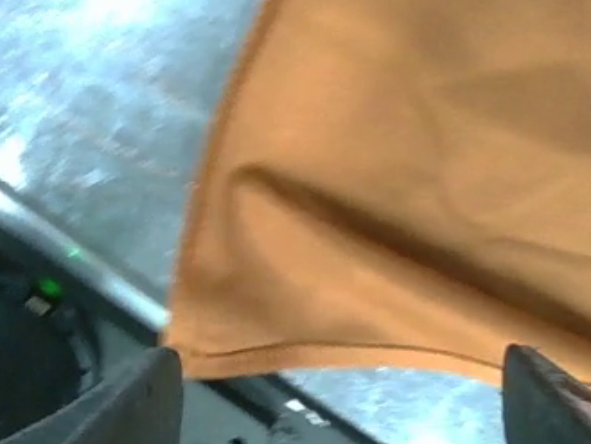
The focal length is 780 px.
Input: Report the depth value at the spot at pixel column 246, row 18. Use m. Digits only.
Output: 0.224
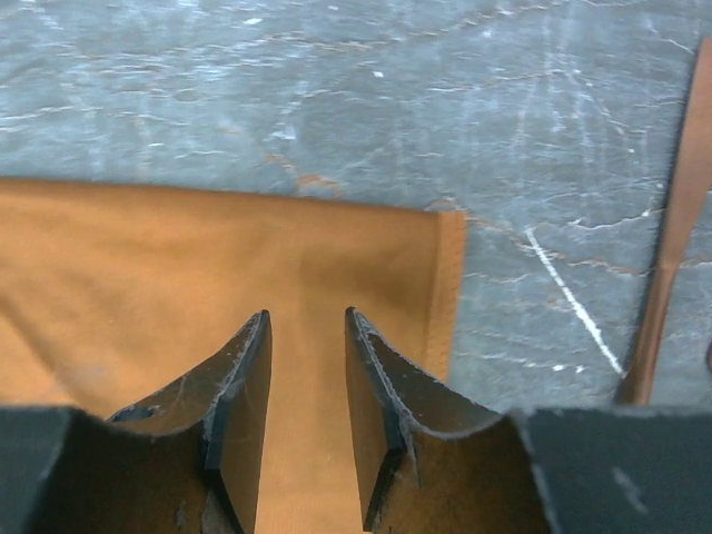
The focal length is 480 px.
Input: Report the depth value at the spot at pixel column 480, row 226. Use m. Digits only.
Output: 0.175
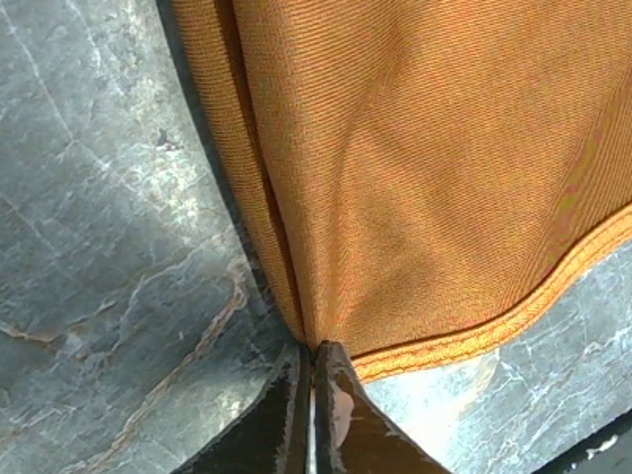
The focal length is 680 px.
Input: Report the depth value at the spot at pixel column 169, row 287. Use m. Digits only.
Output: 0.130
